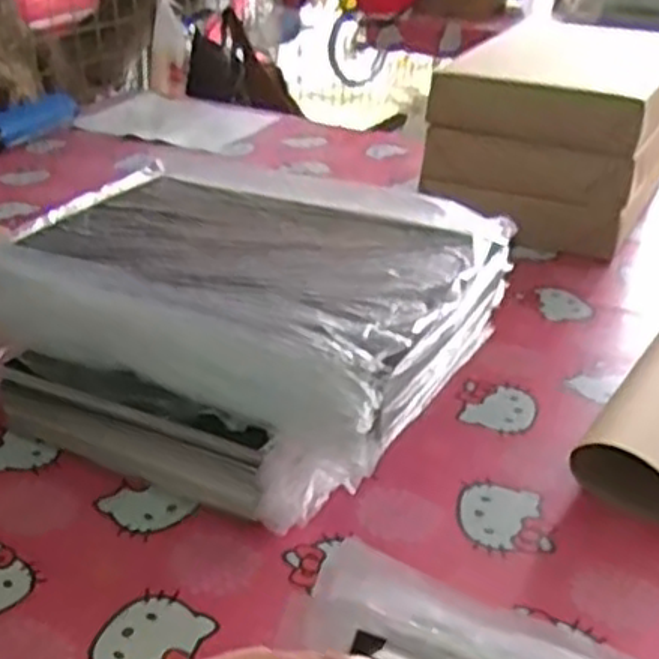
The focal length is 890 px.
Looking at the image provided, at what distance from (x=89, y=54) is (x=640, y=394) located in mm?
1274

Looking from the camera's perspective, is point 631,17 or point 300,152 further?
point 631,17

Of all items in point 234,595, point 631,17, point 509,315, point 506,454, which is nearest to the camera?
point 234,595

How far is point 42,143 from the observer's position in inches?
56.92

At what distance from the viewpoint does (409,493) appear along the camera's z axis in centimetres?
71.5

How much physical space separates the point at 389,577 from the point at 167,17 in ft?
5.205

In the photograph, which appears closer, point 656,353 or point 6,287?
point 6,287

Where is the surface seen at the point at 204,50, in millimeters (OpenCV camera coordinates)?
(-254, -554, 1874)

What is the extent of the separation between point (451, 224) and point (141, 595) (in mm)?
461

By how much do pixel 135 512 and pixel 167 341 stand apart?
13.7 centimetres

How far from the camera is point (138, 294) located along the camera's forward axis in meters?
0.708

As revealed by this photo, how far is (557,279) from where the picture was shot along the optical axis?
1.086 m

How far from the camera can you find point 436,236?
83.6cm

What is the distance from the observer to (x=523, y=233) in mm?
1148

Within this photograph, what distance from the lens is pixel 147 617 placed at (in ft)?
1.922

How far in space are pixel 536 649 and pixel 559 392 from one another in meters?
0.485

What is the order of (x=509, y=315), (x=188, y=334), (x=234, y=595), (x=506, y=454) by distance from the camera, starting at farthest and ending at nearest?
(x=509, y=315)
(x=506, y=454)
(x=188, y=334)
(x=234, y=595)

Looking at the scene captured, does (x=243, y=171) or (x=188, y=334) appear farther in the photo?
(x=243, y=171)

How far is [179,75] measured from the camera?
1.860m

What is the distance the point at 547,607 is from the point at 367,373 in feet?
0.676

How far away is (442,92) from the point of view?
1.129 m

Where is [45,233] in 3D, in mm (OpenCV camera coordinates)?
(-259, -86, 818)

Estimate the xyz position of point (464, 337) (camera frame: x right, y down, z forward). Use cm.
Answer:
(11.5, 0.8, 77.7)
